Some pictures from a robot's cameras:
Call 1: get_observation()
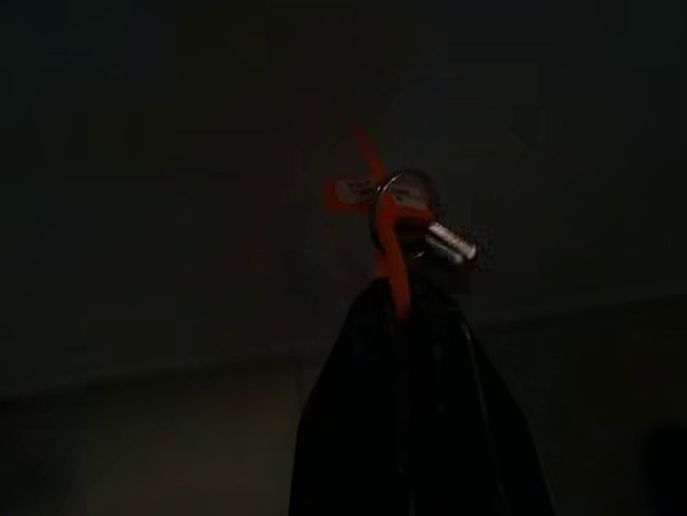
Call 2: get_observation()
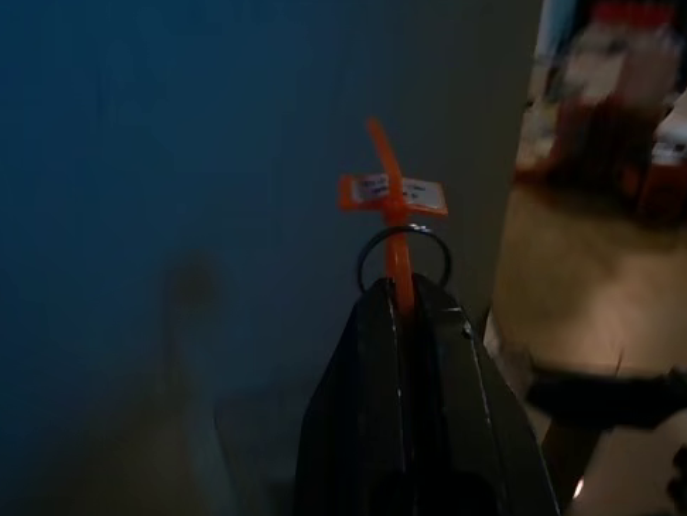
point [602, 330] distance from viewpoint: 0.47 m
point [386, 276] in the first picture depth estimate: 0.10 m
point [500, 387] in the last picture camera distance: 0.08 m
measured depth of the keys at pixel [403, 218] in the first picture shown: 0.12 m
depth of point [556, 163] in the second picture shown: 0.81 m
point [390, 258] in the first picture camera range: 0.10 m
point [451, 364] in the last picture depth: 0.08 m
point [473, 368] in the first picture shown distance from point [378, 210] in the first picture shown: 0.04 m
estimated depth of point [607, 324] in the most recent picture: 0.47 m
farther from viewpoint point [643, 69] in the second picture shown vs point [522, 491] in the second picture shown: point [643, 69] in the second picture shown
